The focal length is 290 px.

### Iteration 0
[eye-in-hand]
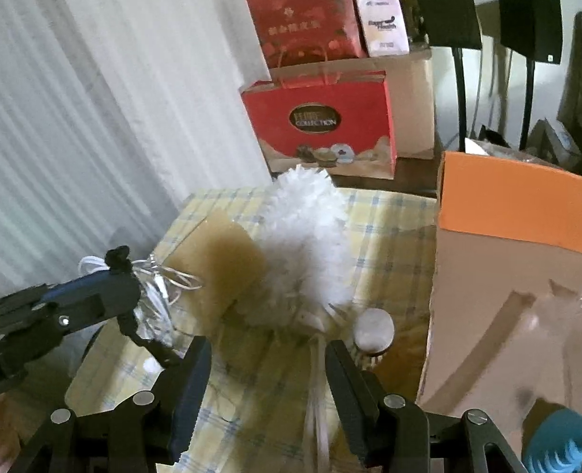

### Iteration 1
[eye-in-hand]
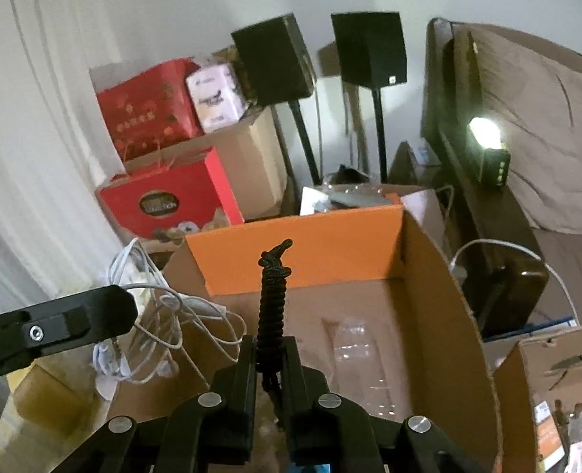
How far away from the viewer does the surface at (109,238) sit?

23.6 inches

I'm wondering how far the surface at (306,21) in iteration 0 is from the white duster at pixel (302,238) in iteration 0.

20.6 inches

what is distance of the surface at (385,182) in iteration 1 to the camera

37.6 inches

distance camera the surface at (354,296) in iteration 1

12.4 inches

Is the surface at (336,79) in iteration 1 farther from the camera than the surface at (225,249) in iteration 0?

yes

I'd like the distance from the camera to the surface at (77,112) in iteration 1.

21.9 inches

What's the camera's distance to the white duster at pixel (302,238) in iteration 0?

10.2 inches

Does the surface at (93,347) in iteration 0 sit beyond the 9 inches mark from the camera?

yes

